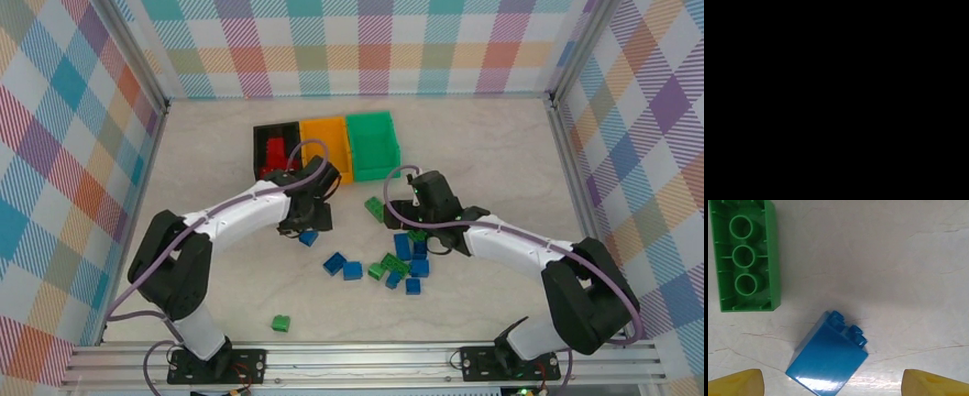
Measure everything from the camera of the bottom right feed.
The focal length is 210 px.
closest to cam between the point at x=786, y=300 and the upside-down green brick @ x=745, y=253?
upside-down green brick @ x=745, y=253
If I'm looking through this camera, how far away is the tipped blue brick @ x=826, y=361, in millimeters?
119
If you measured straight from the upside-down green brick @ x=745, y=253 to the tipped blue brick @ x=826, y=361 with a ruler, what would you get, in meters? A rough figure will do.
0.08
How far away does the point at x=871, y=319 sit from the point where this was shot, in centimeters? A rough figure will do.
15
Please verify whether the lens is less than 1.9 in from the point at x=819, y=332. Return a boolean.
false
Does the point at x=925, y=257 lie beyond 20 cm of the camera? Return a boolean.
false
